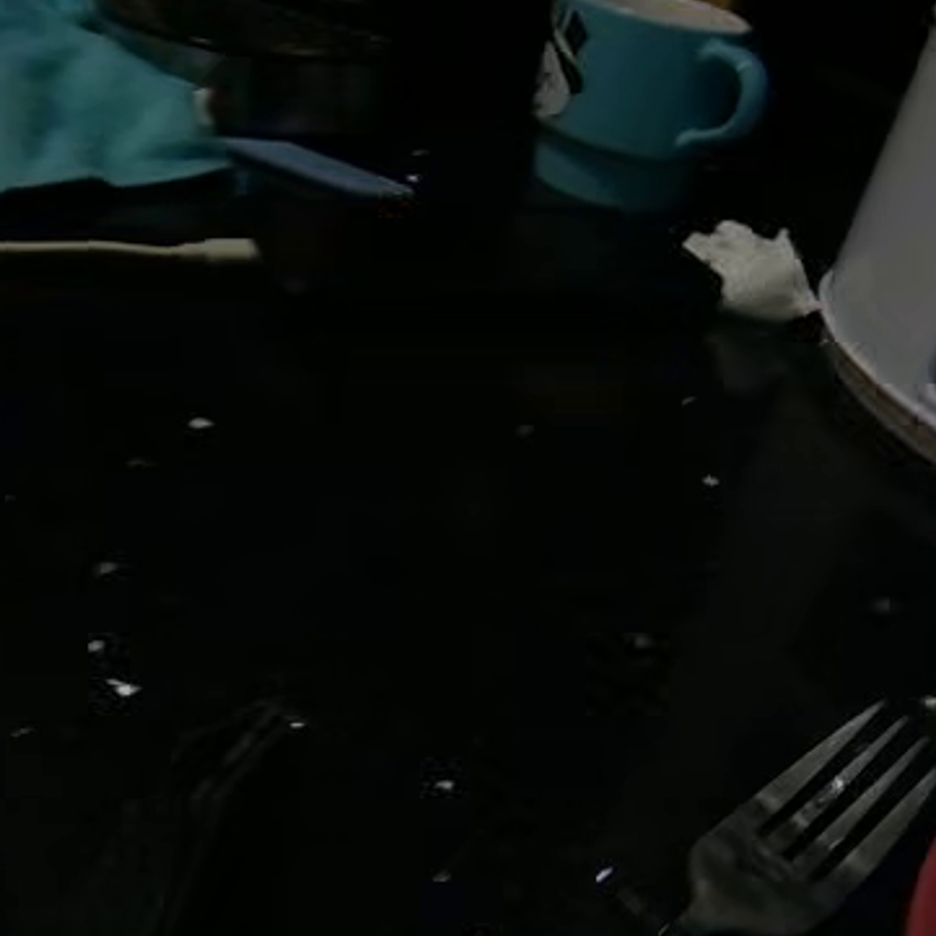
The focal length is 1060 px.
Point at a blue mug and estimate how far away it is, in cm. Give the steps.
Pixel: (649, 79)
Endpoints: (539, 77), (755, 121)
Size in the image = √((755 - 539)² + (121 - 77)²) = 220 px
Actual size ≈ 9.5 cm
Depth = focal length · actual size / size in the image = 1060 · 9.5 / 220 = 45.8 cm
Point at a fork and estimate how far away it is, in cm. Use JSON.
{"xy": [781, 862], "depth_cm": 20.2}
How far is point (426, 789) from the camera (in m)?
0.20
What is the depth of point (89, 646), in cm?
21.0
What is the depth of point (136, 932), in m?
0.07
